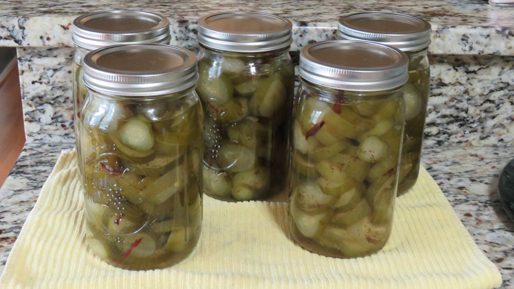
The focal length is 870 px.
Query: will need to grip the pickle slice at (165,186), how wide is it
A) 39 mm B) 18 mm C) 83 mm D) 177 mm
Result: B
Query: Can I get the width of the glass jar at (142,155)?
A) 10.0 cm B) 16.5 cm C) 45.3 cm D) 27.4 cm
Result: A
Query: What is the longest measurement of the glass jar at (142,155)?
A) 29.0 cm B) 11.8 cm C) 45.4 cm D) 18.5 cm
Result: D
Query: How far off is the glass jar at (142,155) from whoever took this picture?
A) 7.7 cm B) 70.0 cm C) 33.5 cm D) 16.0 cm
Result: B
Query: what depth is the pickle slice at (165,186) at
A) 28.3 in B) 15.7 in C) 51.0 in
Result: A
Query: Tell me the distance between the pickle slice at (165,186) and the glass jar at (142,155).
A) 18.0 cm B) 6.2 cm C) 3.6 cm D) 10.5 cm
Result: C
